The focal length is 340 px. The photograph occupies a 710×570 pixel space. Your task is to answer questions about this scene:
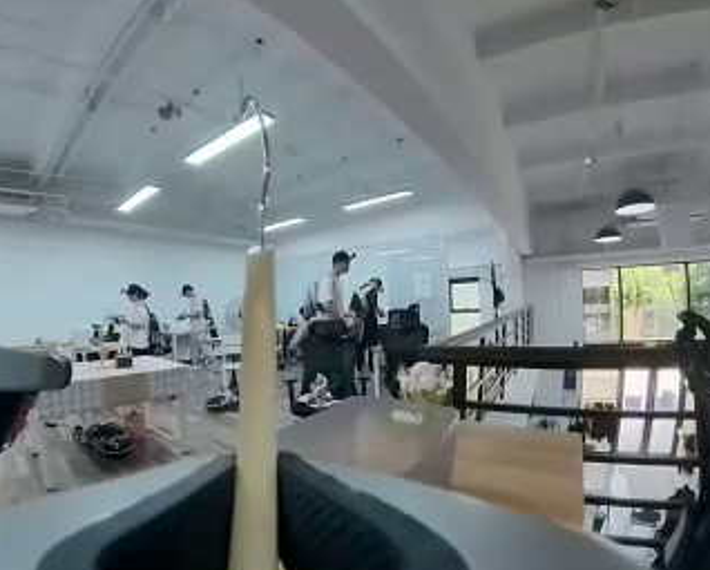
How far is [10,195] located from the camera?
10.341 ft

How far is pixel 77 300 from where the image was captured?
165.52 inches

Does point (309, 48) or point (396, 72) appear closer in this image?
point (396, 72)

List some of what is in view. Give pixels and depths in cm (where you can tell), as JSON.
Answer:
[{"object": "hanger", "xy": [255, 401]}, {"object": "container", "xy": [407, 441], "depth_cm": 70.4}]

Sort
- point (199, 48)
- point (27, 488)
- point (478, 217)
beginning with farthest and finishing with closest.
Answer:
point (478, 217)
point (199, 48)
point (27, 488)

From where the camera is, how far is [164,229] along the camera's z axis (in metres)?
5.327

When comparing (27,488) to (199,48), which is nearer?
(27,488)

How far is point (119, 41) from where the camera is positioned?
1.818m

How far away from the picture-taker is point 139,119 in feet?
10.488

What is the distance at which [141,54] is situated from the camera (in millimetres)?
2288

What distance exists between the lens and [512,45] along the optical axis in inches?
113.42

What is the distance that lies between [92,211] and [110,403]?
4.307 m

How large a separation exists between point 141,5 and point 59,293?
456.3 centimetres

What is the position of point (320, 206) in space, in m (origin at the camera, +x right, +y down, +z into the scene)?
(-0.639, -1.531, 6.514)

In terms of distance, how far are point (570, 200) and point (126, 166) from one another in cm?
764.1

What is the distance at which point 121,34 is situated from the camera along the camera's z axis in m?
1.801

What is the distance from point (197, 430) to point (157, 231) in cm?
406.4

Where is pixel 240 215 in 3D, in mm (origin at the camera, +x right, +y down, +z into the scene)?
(-2283, -1437, 6480)
